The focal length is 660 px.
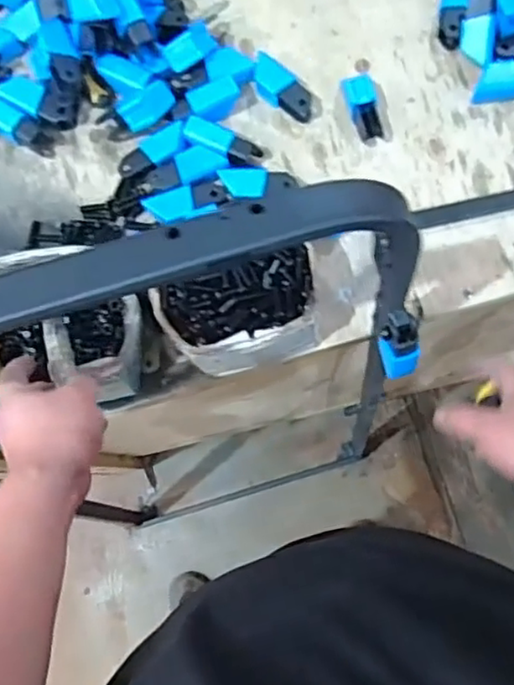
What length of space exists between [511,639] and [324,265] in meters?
0.487

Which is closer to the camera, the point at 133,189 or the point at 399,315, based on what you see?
the point at 399,315

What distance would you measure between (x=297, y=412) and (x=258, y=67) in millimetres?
733

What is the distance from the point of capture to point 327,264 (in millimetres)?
722

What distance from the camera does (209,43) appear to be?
0.758 metres

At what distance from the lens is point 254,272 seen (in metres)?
0.662

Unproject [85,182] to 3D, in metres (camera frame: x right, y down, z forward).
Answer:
(-0.186, -0.175, 0.760)

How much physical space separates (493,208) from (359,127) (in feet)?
0.573

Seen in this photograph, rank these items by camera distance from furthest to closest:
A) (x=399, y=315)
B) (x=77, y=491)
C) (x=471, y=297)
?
1. (x=471, y=297)
2. (x=399, y=315)
3. (x=77, y=491)

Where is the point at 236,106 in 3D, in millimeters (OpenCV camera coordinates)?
(-20, -263, 765)

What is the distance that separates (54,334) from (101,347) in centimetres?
5.4

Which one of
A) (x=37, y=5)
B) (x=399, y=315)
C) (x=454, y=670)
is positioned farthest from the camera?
(x=37, y=5)

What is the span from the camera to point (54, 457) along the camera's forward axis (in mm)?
469

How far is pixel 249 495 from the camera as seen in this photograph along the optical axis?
1.413 metres

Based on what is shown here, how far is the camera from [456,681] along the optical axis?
0.885ft

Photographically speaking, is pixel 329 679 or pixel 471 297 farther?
pixel 471 297

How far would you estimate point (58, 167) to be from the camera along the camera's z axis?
2.510 ft

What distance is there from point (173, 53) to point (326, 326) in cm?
34.2

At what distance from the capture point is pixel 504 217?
2.322 feet

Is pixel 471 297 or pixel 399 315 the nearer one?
pixel 399 315

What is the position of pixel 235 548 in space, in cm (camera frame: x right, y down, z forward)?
(-4.4, 45.0, 140.2)

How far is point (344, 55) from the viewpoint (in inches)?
30.88

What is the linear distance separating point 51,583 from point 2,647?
55 millimetres
